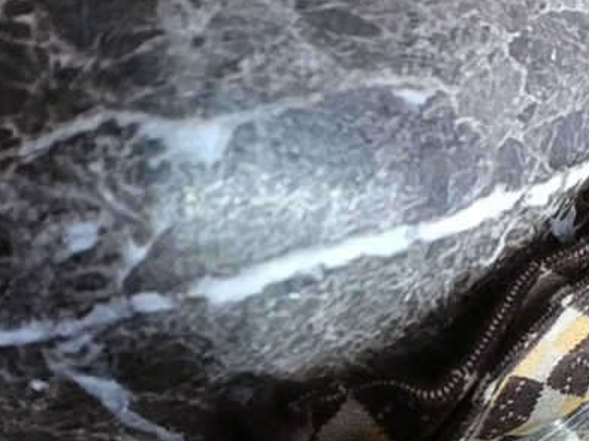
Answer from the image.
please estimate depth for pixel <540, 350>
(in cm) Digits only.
10.5

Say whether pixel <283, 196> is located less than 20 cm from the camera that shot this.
Yes.

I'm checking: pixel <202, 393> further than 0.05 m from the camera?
Yes.

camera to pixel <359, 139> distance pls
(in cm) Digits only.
7.3

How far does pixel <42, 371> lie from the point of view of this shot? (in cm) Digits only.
6.9

